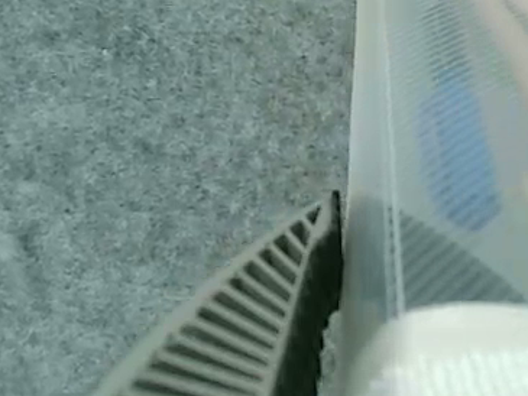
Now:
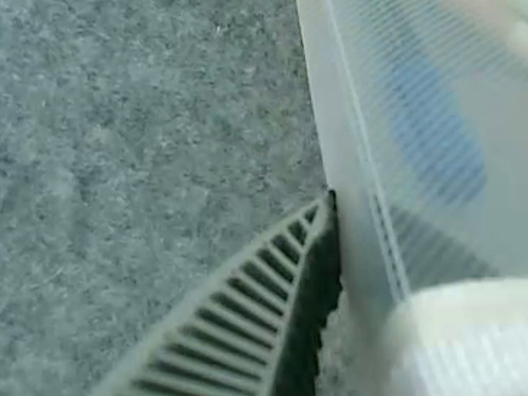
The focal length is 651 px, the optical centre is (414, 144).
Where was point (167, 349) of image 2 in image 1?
on the gripper
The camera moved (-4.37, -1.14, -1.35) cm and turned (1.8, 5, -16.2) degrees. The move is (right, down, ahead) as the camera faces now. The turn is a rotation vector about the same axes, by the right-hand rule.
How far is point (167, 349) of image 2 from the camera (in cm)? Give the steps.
Same point in image 1: it moves with the camera, so can't triangulate
Depth ≈ 9.0 cm
